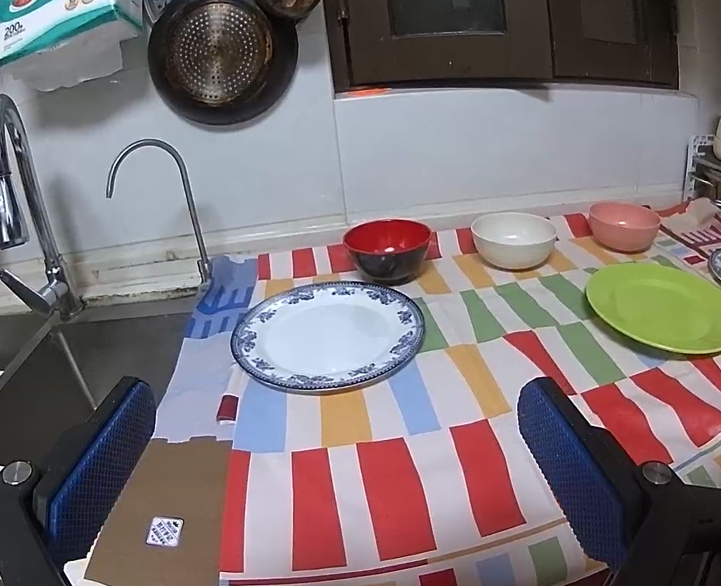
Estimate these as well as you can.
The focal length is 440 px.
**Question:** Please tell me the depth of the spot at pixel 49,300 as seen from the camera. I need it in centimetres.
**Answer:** 52.6

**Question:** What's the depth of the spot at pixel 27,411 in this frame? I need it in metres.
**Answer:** 0.393

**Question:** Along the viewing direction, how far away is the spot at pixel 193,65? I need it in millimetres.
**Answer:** 497

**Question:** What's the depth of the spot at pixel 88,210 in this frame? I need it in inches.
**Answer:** 24.1

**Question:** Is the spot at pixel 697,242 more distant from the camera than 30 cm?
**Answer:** Yes.

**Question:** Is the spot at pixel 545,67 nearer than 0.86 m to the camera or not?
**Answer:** Yes.

